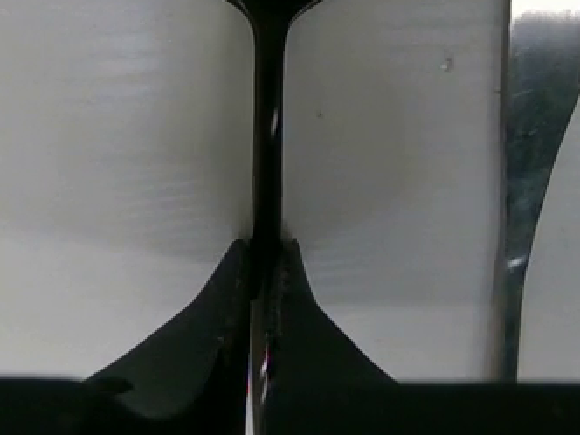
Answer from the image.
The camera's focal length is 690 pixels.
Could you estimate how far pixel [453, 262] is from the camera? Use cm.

15.1 cm.

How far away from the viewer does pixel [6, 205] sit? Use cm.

14.0 cm.

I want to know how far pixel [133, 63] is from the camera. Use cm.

11.7 cm.

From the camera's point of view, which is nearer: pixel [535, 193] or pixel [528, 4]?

Pixel [528, 4].

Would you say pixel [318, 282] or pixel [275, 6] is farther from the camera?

Pixel [318, 282].

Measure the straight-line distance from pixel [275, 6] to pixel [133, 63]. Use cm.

2.8 cm.

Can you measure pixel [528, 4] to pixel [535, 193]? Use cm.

4.2 cm.

